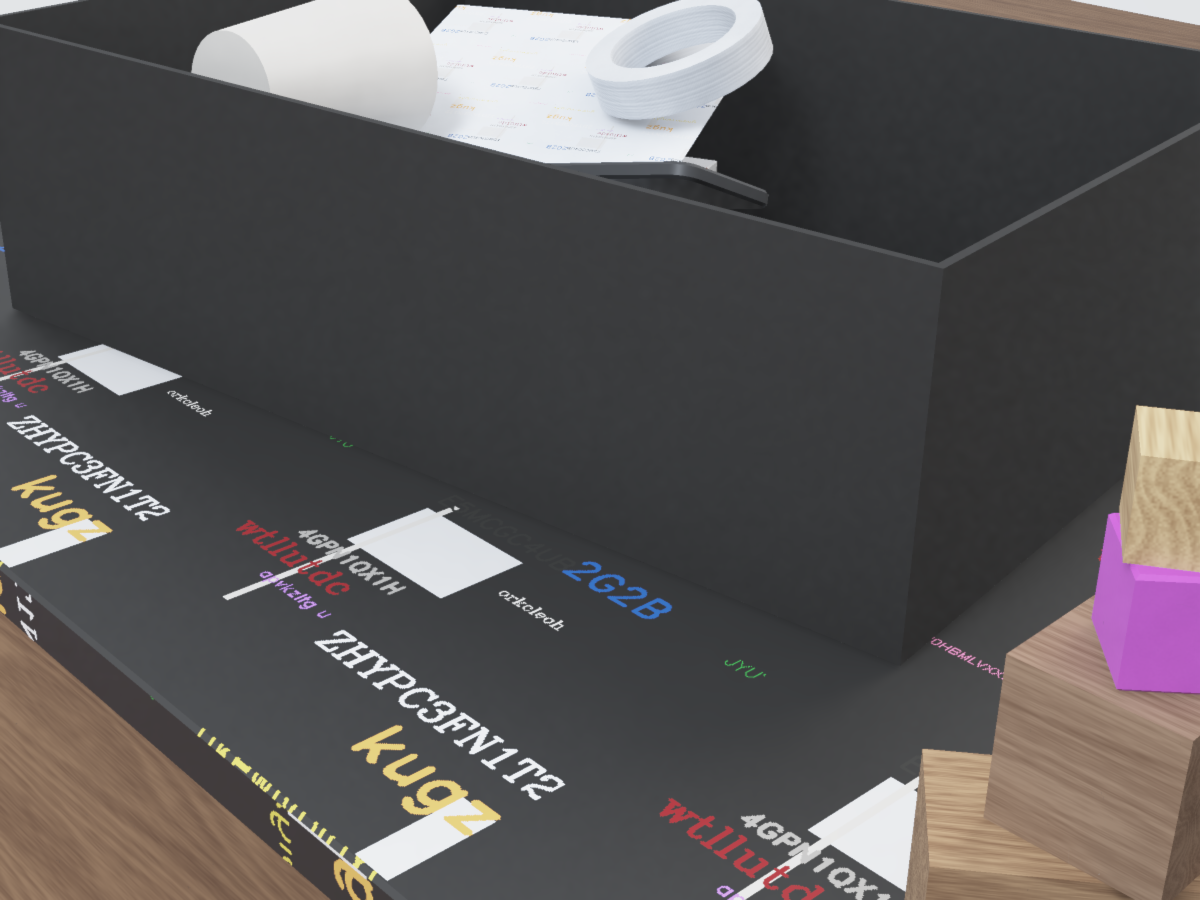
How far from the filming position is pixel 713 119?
3.808 ft

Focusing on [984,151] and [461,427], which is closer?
[461,427]

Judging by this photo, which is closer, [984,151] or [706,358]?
[706,358]

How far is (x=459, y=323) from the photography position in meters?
0.801

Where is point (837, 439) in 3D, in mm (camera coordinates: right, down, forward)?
(93, -4, 688)

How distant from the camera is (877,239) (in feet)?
3.650

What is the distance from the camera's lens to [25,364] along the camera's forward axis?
3.172ft

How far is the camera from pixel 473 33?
1.115m

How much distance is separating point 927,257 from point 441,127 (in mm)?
313

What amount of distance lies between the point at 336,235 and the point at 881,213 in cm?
40.9

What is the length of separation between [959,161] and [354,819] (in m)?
0.617

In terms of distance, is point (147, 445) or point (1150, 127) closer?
point (147, 445)

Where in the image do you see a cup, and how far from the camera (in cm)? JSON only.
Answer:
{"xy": [333, 58], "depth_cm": 92.5}

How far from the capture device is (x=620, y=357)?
29.35 inches

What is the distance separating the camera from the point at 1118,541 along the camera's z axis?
477mm

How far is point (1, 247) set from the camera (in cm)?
113.6

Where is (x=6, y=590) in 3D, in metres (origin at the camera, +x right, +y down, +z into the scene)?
(-0.262, 0.062, 0.771)

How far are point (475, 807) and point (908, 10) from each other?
0.619 meters
